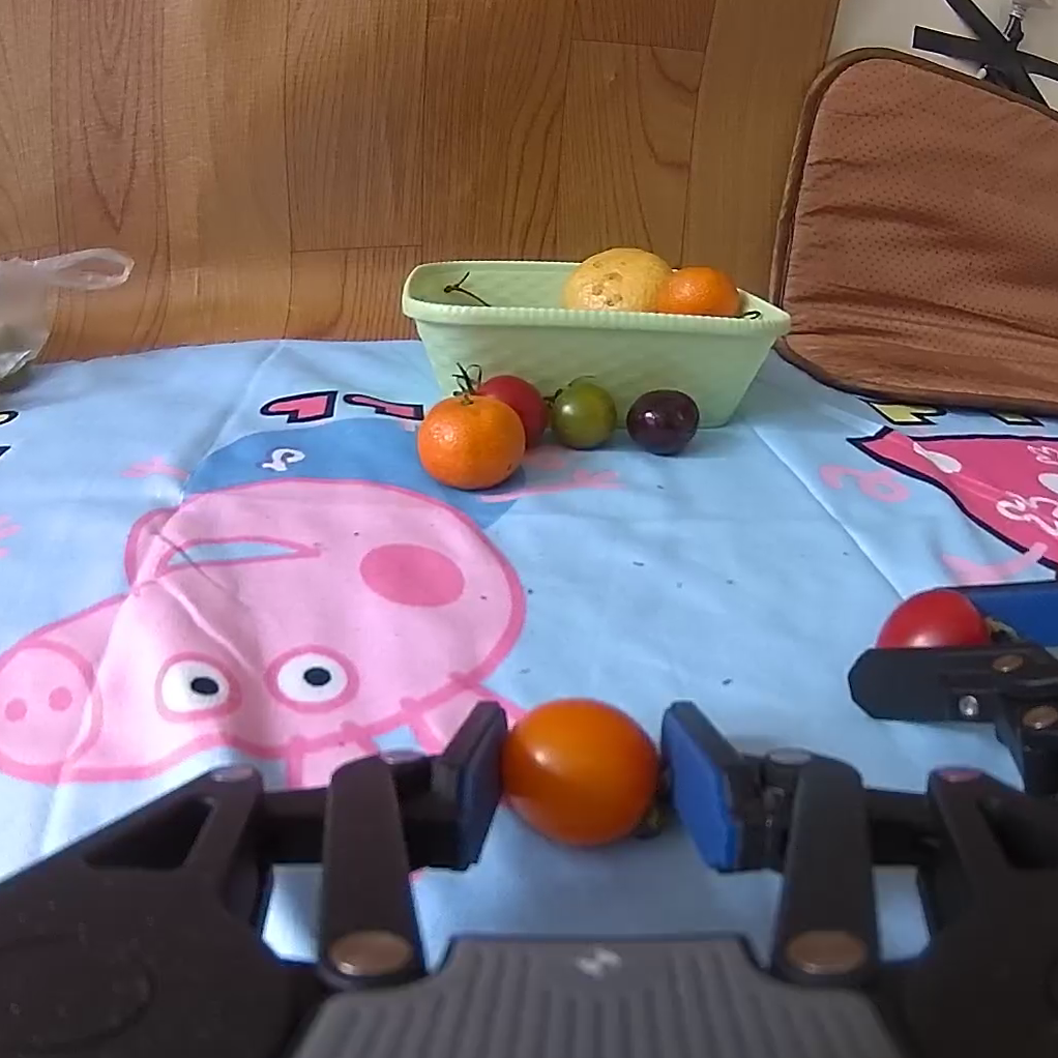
Would an on-camera flash light the tangerine at [470, 447] more strongly than the orange tomato at [579, 768]?

no

Ranked by vertical place in the image, with rank 1 nearest the top edge, which of the tangerine at [470, 447] or the orange tomato at [579, 768] has the lower-numbered rank?

the tangerine

Sorting the orange tomato at [579, 768] and the tangerine at [470, 447] by pixel row counted from the top, smallest first, which ends up first in the list: the orange tomato at [579, 768] or the tangerine at [470, 447]?

the tangerine

